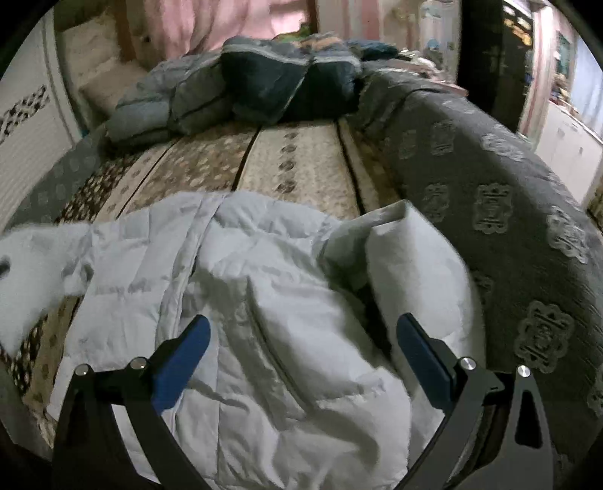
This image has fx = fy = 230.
From where the picture was taken, the surface at column 380, row 264 is about eight inches away.
The range from the camera to the surface at column 414, row 277 is seven inches.
The camera is separated from the surface at column 310, row 93 by twenty-nine inches.
The camera's distance to the surface at column 403, row 192 is greater than its distance to the surface at column 466, row 311 by ten inches.
